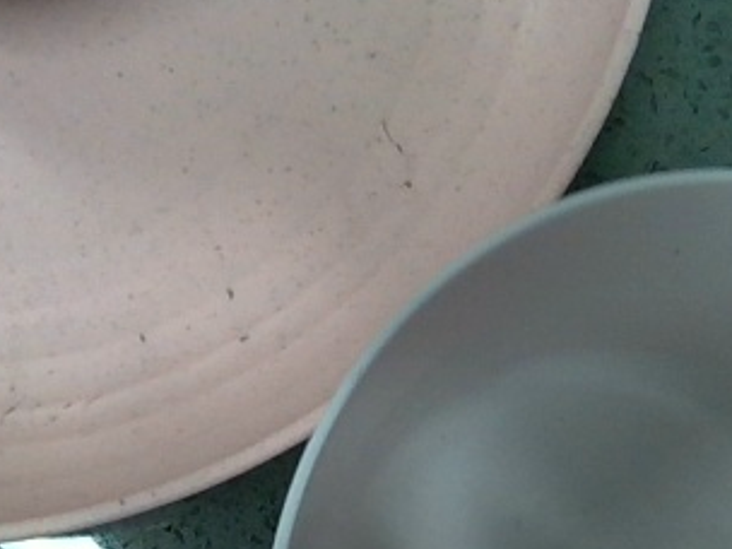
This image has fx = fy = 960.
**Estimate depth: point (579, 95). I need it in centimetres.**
around 16.5 centimetres

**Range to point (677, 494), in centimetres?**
around 16.0 centimetres

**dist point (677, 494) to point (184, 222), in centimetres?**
around 9.5 centimetres

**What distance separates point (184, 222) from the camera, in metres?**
around 0.171 metres

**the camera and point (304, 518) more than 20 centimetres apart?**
no

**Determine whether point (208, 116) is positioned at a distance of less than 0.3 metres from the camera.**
yes

